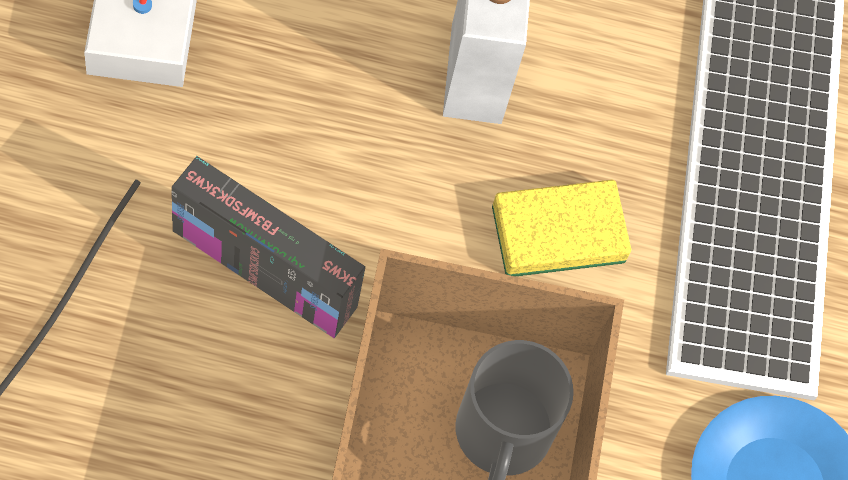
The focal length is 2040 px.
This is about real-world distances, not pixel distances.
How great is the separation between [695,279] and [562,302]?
170 millimetres

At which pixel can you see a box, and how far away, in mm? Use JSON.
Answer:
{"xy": [266, 247], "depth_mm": 1657}

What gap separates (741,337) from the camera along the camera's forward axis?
1752 mm

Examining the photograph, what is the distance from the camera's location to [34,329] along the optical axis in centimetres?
170.7

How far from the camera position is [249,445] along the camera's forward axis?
1.686 meters

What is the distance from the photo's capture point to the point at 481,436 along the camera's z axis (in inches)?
64.40

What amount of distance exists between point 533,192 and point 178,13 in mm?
348

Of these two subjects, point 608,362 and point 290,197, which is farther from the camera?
point 290,197

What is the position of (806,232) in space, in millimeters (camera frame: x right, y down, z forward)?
(337, -7, 1798)

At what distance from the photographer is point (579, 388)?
173.3cm

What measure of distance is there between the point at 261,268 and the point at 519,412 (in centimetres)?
24.8

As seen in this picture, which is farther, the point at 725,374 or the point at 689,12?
the point at 689,12

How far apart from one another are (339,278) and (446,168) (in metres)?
0.200

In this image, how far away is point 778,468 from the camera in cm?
172.2

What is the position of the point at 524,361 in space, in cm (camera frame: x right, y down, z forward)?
(8.2, 9.9, 167.1)

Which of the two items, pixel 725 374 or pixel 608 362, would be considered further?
pixel 725 374

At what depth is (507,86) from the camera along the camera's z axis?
1.761 m

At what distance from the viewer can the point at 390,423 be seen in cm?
170.3
